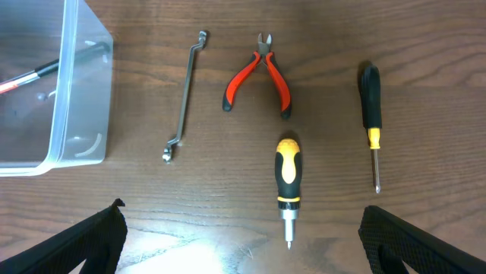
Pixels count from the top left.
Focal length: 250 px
What's the depth to the wrench? Round it.

31 cm

For this frame, decide whether the end effector is aligned with the yellow-and-black screwdriver near x=287, y=155 to within 4 cm. Yes or no?

no

How far does the hand need to go straight ahead to be even with the container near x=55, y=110? Round it.

11 cm

would 9 cm of forward travel leave the gripper short of the yellow-and-black screwdriver near x=287, y=155
Yes or no?

yes

side-to-side offset of the wrench from fingertips
Round it.

left by 5 cm

Should the arm shift up or down, in the image from its camera, to be aimed at the wrench?

up

